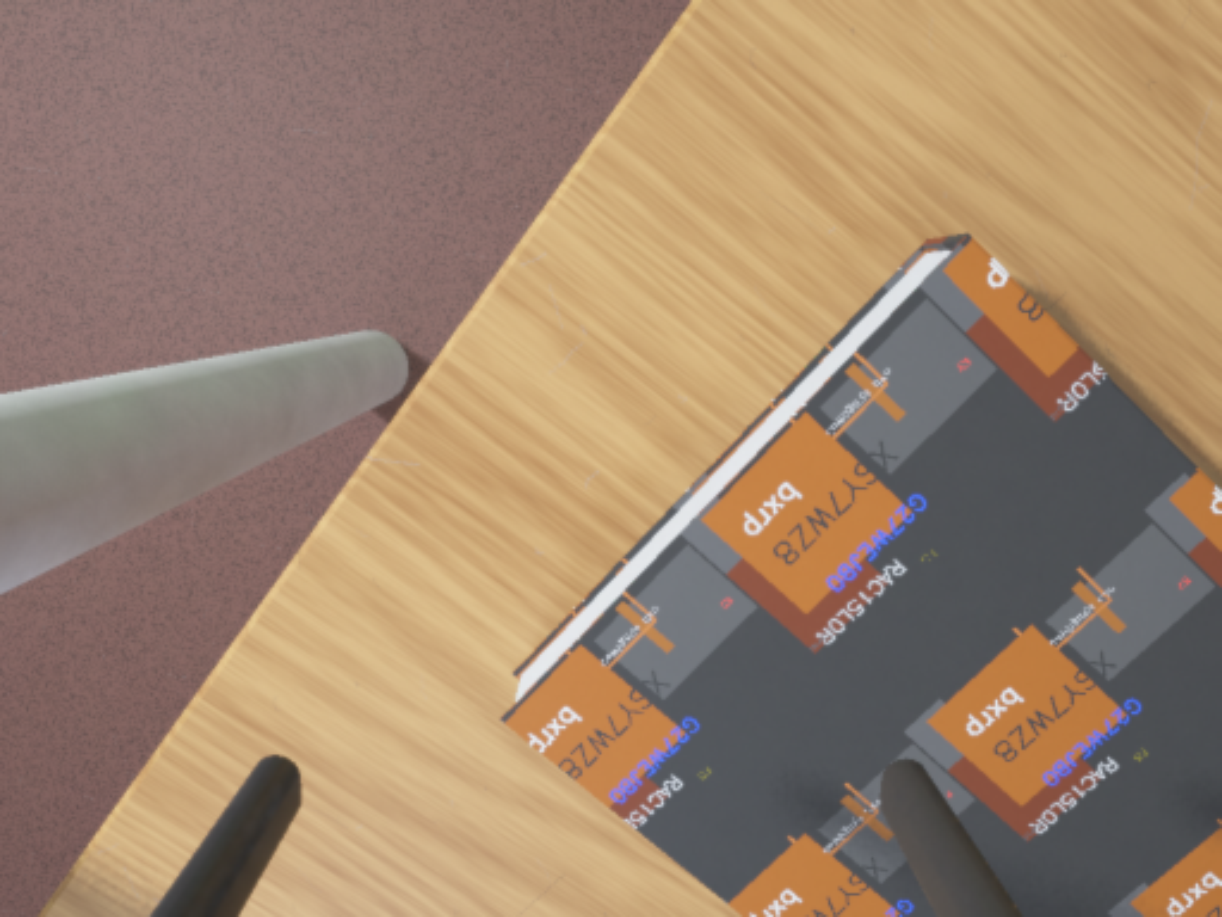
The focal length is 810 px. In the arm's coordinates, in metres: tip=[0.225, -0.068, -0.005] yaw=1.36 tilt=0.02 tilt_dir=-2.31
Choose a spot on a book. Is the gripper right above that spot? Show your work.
Book: pixel (915, 622)
Spot straight below the gripper: (602, 566)
Gap right in the picture ≈ 0.071 m
Gap up in the picture ≈ -0.003 m
Picture right, in the arm's axes = (cos(yaw), sin(yaw)) = (cos(1.36), sin(1.36)) = (0.209, 0.978)
Picture up, in the arm's axes = (-sin(yaw), cos(yaw)) = (-0.978, 0.209)
Move = gap right * picture right + gap up * picture up = 0.071 * (0.209, 0.978) + (-0.003) * (-0.978, 0.209) = (0.018, 0.069) m
Goal = tip + move = (0.225, -0.068) + (0.018, 0.069) = (0.243, 0.001) m
Distance to move = sqrt(0.018^2 + 0.069^2) = 0.071 m
Lined up (within 0.02 m)? 0.071 >= 0.02, so no
